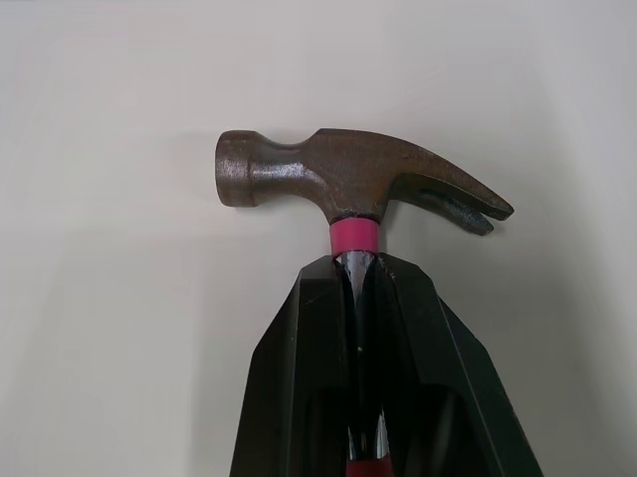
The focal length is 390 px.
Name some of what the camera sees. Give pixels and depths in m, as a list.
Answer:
- rusty-headed pink hammer (338, 183): 0.098 m

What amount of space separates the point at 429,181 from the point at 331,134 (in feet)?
0.09

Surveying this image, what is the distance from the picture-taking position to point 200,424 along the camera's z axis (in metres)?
0.09

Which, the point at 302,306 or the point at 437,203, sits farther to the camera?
the point at 437,203

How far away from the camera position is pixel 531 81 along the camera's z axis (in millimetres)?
132

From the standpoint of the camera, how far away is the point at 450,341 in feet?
0.21

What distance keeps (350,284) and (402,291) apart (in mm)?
20

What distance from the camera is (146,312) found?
10.1 centimetres

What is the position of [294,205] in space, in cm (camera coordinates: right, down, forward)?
(-0.7, -0.9, 11.1)

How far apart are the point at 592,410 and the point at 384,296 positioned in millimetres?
63

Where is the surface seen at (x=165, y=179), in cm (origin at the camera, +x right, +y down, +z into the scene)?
(-4.5, -1.7, 11.4)

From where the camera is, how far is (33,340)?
0.10 metres

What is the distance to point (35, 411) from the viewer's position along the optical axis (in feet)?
0.30

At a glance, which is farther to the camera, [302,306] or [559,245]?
[559,245]

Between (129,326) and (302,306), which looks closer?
(302,306)

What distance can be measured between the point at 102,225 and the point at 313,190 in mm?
60

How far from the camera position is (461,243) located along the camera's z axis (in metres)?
0.11

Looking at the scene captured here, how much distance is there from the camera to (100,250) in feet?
0.35
